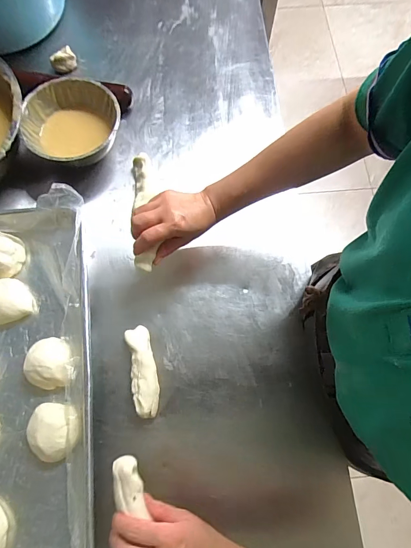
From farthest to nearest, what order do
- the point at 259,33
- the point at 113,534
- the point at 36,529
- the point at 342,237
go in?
1. the point at 342,237
2. the point at 259,33
3. the point at 36,529
4. the point at 113,534

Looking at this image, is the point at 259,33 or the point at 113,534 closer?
the point at 113,534

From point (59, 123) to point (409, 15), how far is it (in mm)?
2326

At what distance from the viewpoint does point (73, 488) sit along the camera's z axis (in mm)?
440

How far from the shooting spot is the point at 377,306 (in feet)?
0.817

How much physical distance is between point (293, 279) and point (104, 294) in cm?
31.5

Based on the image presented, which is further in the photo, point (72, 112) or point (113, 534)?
point (72, 112)

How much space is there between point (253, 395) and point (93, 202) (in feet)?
1.405

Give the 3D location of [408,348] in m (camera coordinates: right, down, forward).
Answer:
(0.135, 0.050, 0.220)

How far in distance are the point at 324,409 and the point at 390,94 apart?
410 millimetres

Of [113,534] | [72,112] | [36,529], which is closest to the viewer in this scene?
[113,534]

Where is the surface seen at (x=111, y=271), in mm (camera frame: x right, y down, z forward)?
(-161, -2, 566)

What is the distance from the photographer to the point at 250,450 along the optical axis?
512 mm

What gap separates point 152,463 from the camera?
0.459 metres

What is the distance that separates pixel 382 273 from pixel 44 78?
70.3cm

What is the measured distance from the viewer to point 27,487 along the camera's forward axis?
1.477ft

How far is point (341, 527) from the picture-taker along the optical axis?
0.522 meters

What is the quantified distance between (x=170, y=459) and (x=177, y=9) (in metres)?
0.911

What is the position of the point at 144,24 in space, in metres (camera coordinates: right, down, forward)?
(-0.133, -0.537, 0.754)

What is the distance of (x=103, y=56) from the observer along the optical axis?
721 millimetres

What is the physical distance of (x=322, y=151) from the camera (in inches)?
16.79

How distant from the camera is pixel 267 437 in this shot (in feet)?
1.673

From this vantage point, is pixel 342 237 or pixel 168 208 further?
pixel 342 237
